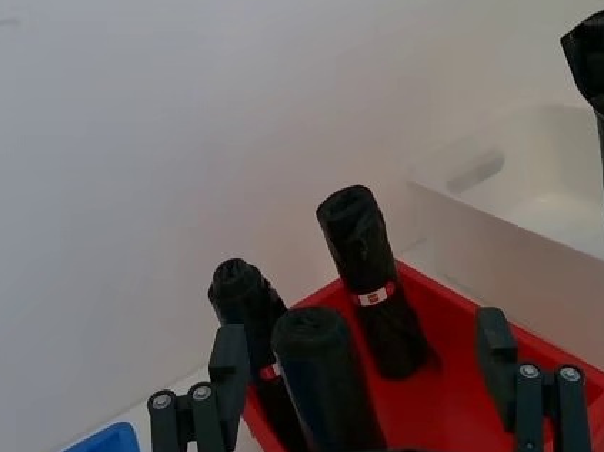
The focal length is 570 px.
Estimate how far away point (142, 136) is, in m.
0.482
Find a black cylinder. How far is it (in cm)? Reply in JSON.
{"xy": [311, 337], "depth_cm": 27.8}
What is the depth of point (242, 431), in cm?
45.9
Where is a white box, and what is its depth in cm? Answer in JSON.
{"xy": [511, 201], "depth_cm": 62.6}
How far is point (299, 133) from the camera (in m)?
0.553
